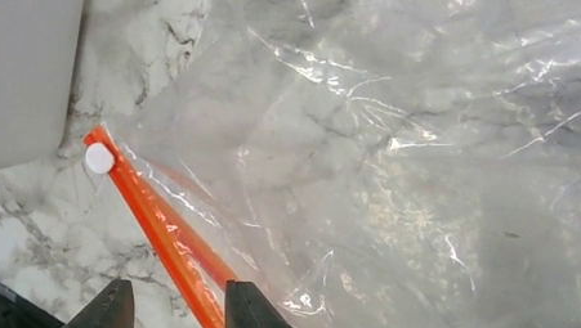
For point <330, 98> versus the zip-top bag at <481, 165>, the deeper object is point <330, 98>.
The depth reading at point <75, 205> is 42.9cm.
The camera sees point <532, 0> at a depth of 20.2cm.
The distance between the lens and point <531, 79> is 20.5cm.
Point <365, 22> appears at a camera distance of 24.2cm.
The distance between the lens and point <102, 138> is 27.3cm.
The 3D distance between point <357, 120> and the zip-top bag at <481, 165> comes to 5.6cm.
